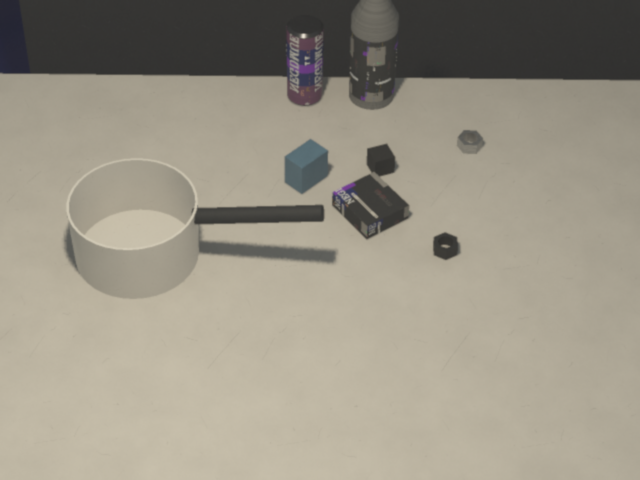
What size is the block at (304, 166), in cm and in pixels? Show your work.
True size ≈ 7.6 cm
Opposite edges: (284, 181), (327, 151)
Size in pixels = sqrt((327 - 284)^2 + (181 - 151)^2) = 52 px
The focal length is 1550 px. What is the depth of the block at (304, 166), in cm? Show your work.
Depth = focal length * true size / size in pixels = 1550 * 7.6 / 52 = 226.5 cm
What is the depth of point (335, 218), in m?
2.131
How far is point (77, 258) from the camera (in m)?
2.030
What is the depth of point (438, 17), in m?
2.662
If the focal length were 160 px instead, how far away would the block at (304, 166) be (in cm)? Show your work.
Depth = focal length * true size / size in pixels = 160 * 7.6 / 52 = 23.4 cm
